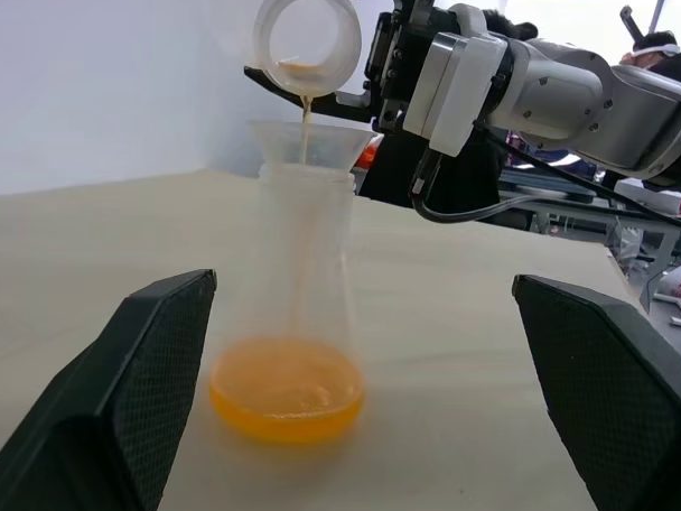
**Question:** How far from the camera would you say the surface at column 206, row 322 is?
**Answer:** 0.097 meters

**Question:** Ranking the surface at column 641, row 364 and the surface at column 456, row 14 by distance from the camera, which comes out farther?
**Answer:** the surface at column 456, row 14

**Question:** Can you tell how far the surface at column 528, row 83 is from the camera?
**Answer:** 0.223 meters

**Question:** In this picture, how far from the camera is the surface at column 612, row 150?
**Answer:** 0.257 meters

